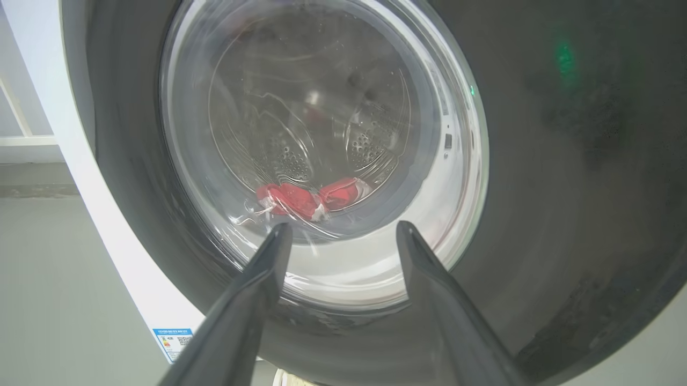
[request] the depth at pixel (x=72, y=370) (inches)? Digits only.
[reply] 18.7
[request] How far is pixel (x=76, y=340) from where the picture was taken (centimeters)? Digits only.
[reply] 52.8
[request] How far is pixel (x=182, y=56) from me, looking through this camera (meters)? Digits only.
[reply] 0.258
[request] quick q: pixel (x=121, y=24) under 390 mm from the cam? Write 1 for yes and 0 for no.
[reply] 1
